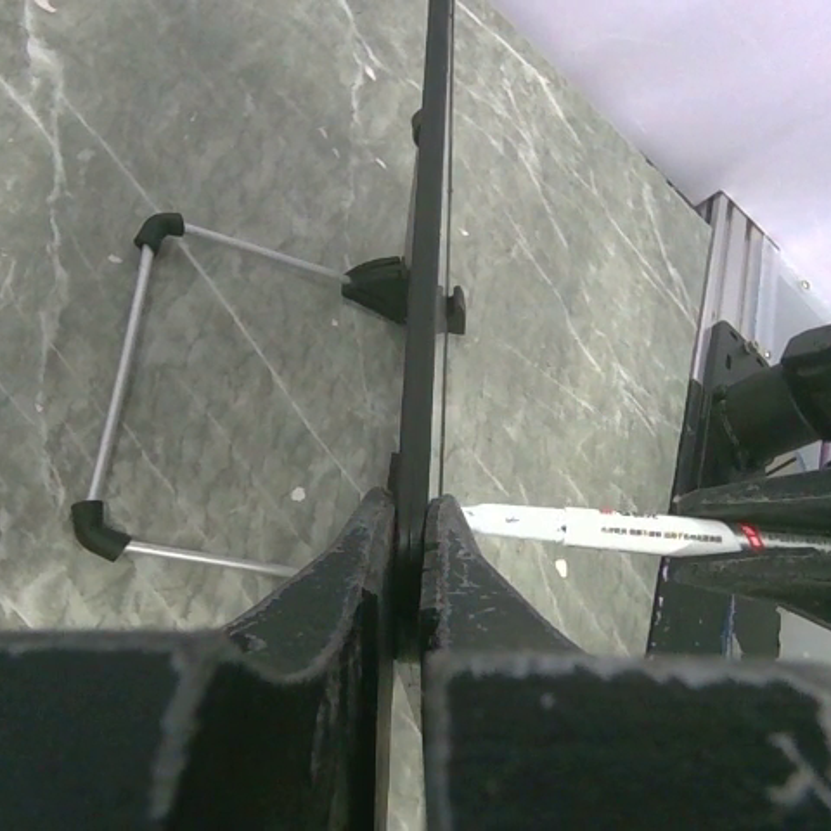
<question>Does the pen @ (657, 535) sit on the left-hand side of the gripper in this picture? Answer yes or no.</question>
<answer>no</answer>
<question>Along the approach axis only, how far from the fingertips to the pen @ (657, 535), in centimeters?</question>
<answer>Around 1.4 cm forward.</answer>
